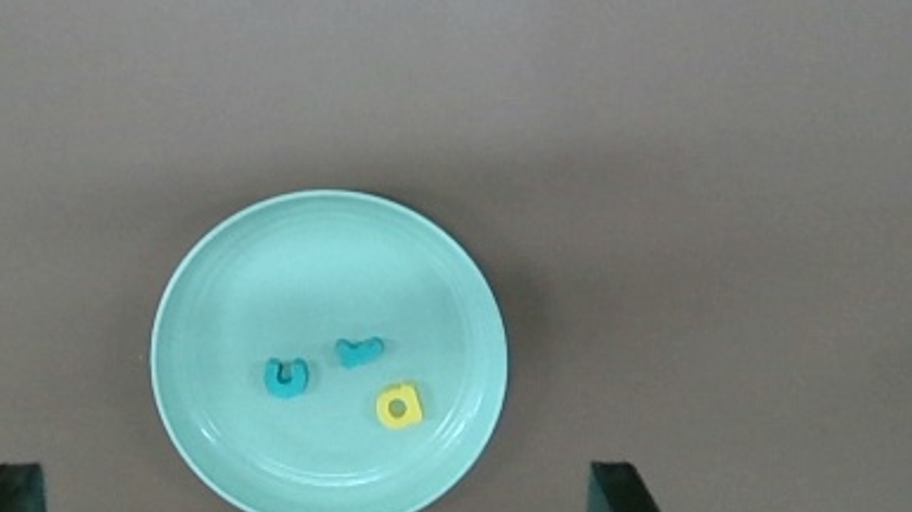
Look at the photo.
The green plate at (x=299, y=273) sits 36.2 centimeters from the gripper's fingertips.
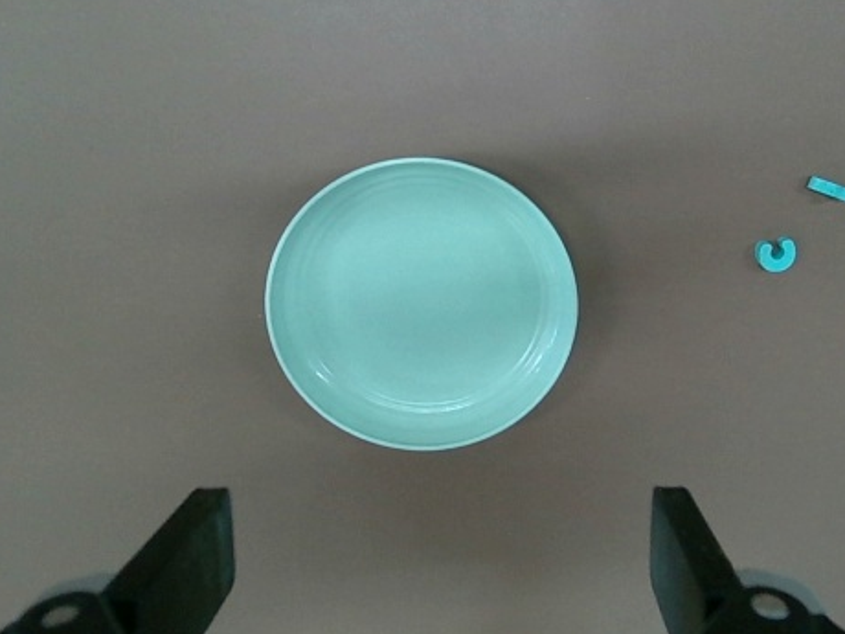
The green plate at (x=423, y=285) sits 31.1 centimeters from the gripper's fingertips.
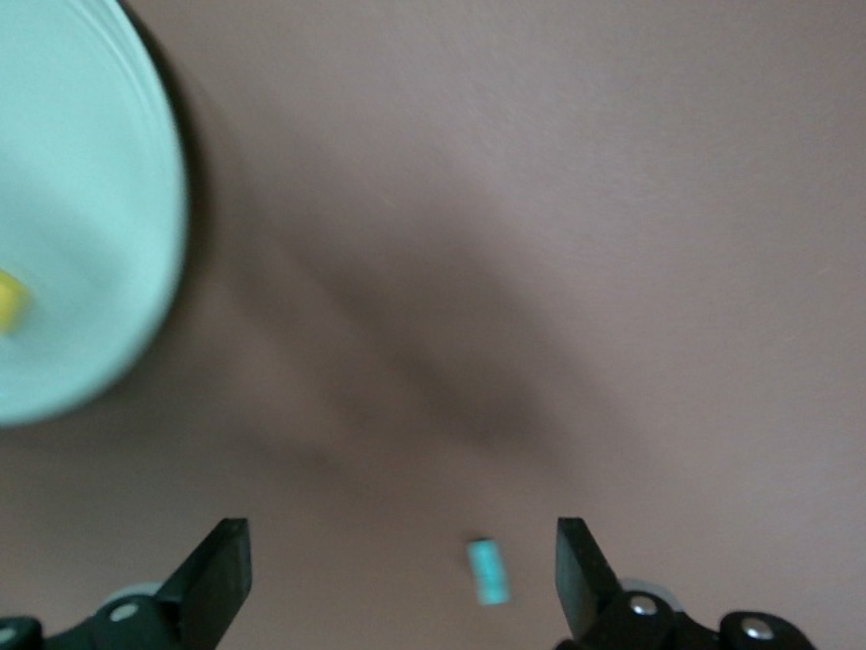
The green plate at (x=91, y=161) sits 18.5 centimeters from the gripper's fingertips.
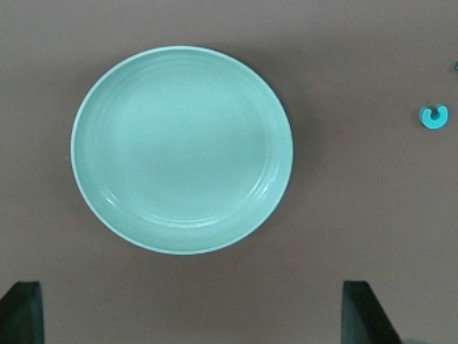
The green plate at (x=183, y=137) sits 31.2 centimeters from the gripper's fingertips.
